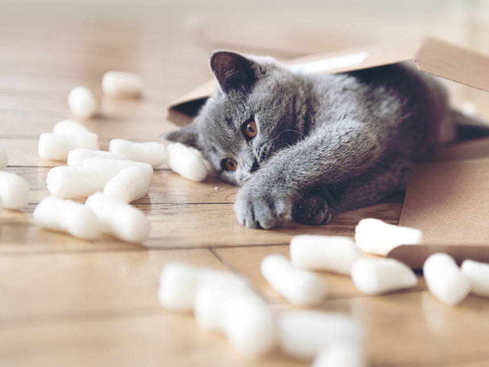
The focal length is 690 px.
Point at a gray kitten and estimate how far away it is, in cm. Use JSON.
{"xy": [314, 137], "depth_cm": 50.0}
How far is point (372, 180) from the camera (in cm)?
52.7
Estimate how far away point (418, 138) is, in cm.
57.8
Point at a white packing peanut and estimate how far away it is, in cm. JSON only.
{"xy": [188, 283], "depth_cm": 36.4}
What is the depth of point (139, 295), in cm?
37.8
